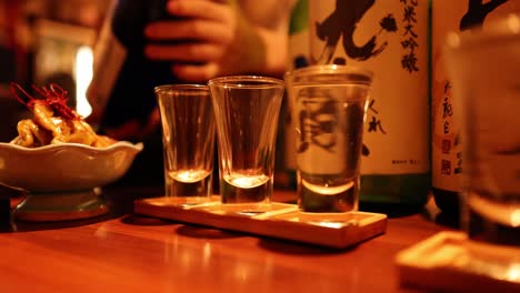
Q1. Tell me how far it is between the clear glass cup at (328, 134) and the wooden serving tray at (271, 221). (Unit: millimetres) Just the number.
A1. 63

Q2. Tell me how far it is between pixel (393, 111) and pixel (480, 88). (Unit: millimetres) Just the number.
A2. 177

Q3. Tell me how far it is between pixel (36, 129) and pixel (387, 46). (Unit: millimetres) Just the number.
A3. 254

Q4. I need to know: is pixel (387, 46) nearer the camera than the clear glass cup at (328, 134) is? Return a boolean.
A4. false

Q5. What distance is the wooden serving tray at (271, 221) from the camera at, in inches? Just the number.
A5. 16.1

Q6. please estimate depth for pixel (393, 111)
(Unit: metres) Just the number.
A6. 0.485

